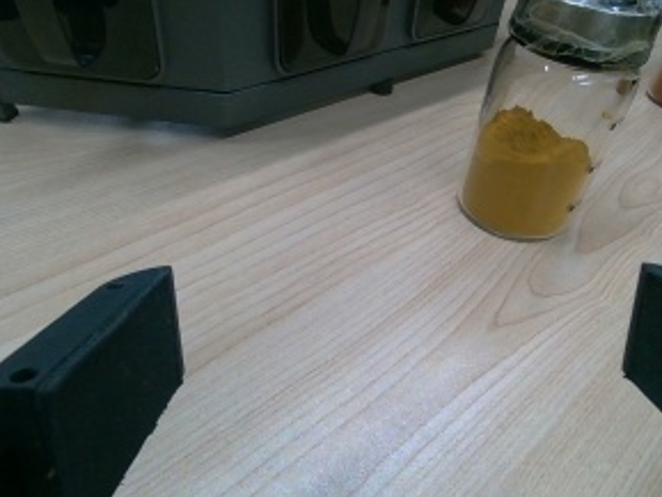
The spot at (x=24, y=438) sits 5.9 centimeters from the camera.
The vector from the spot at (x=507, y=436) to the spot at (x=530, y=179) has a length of 10.7 centimeters.
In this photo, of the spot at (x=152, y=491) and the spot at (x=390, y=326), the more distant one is the spot at (x=390, y=326).
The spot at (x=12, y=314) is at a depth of 18.2 centimeters.
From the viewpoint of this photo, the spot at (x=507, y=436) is 15.6 centimeters away.
